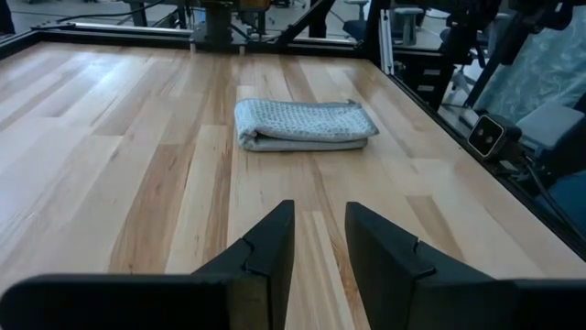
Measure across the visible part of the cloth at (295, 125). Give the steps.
Actual span ≈ 19.0 cm
Edges: (235, 125), (374, 125)
Span in pixels = 374 - 235 = 139 px
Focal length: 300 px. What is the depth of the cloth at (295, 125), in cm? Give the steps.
Depth = focal length · actual span / span in pixels = 300 · 19.0 / 139 = 41.0 cm
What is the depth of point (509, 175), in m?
0.397
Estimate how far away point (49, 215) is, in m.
0.258
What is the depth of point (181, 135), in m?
0.403
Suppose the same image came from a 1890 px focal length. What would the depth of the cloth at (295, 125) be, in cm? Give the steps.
Depth = focal length · actual span / span in pixels = 1890 · 19.0 / 139 = 258.3 cm
